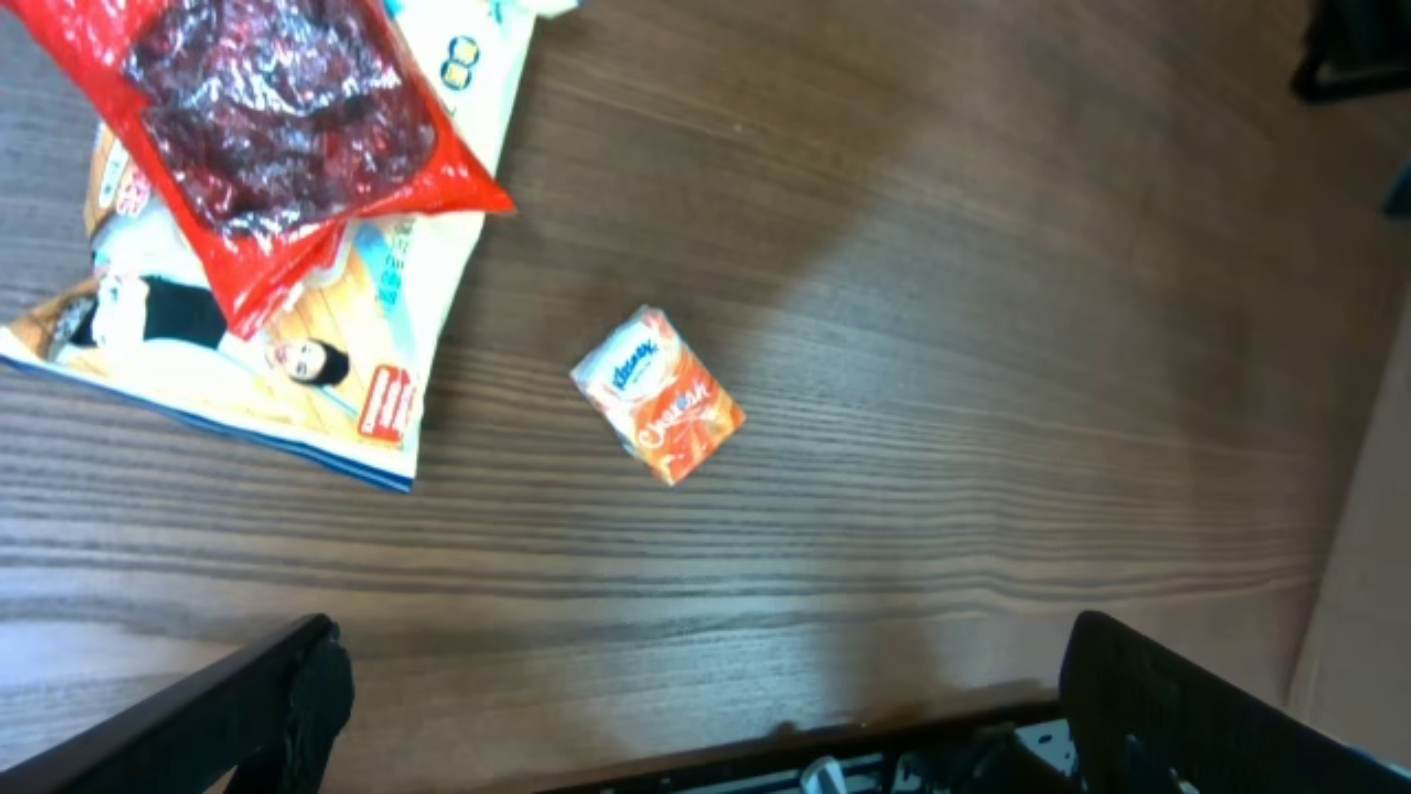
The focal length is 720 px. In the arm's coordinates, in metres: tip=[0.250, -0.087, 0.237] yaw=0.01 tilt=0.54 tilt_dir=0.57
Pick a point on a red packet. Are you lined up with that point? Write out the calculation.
Red packet: pixel (276, 133)
Going straight down, the gripper lands at: (441, 381)
Offset right in the image ≈ -0.052 m
Offset up in the image ≈ 0.092 m
Image right, in the arm's axes = (cos(yaw), sin(yaw)) = (cos(0.01), sin(0.01)) = (1.000, 0.010)
Image up, in the arm's axes = (-sin(yaw), cos(yaw)) = (-0.010, 1.000)
Move = offset right * image right + offset up * image up = -0.052 * (1.000, 0.010) + 0.092 * (-0.010, 1.000) = (-0.053, 0.091) m
New position = tip + move = (0.250, -0.087) + (-0.053, 0.091) = (0.197, 0.004) m
Length of the move = sqrt((-0.053)^2 + 0.091^2) = 0.105 m
Lined up (within 0.02 m)? 0.105 >= 0.02, so no
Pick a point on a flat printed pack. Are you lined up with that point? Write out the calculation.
Flat printed pack: pixel (265, 351)
Going straight down, the gripper lands at: (441, 381)
Offset right in the image ≈ -0.062 m
Offset up in the image ≈ 0.021 m
Image right, in the arm's axes = (cos(yaw), sin(yaw)) = (cos(0.01), sin(0.01)) = (1.000, 0.010)
Image up, in the arm's axes = (-sin(yaw), cos(yaw)) = (-0.010, 1.000)
Move = offset right * image right + offset up * image up = -0.062 * (1.000, 0.010) + 0.021 * (-0.010, 1.000) = (-0.062, 0.020) m
New position = tip + move = (0.250, -0.087) + (-0.062, 0.020) = (0.188, -0.067) m
Length of the move = sqrt((-0.062)^2 + 0.020^2) = 0.065 m
Lined up (within 0.02 m)? 0.065 >= 0.02, so no
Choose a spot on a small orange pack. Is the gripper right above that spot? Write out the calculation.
Small orange pack: pixel (660, 395)
Going straight down, the gripper lands at: (441, 381)
Offset right in the image ≈ 0.092 m
Offset up in the image ≈ -0.008 m
Image right, in the arm's axes = (cos(yaw), sin(yaw)) = (cos(0.01), sin(0.01)) = (1.000, 0.010)
Image up, in the arm's axes = (-sin(yaw), cos(yaw)) = (-0.010, 1.000)
Move = offset right * image right + offset up * image up = 0.092 * (1.000, 0.010) + (-0.008) * (-0.010, 1.000) = (0.092, -0.007) m
New position = tip + move = (0.250, -0.087) + (0.092, -0.007) = (0.342, -0.094) m
Length of the move = sqrt(0.092^2 + (-0.007)^2) = 0.092 m
Lined up (within 0.02 m)? 0.092 >= 0.02, so no
